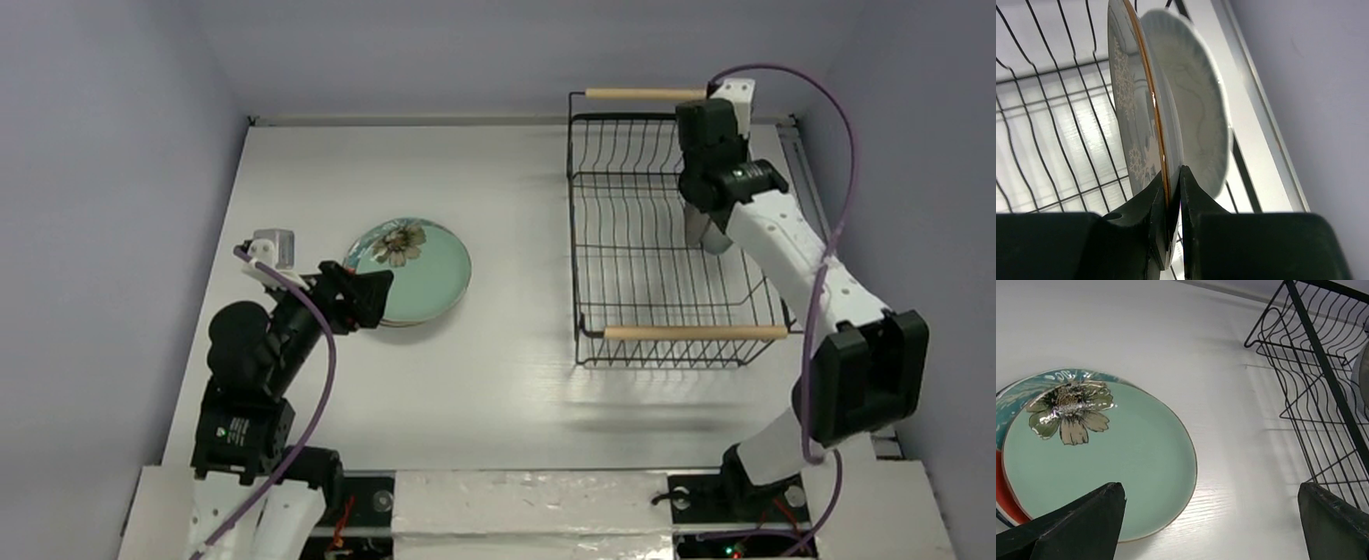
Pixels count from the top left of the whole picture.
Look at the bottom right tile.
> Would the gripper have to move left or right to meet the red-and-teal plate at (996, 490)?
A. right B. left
B.
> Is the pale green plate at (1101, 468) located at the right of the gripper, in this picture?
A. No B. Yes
A.
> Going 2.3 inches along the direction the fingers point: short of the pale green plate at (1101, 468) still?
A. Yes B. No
A.
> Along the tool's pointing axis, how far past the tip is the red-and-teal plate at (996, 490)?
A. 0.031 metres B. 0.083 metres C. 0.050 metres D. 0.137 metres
B.
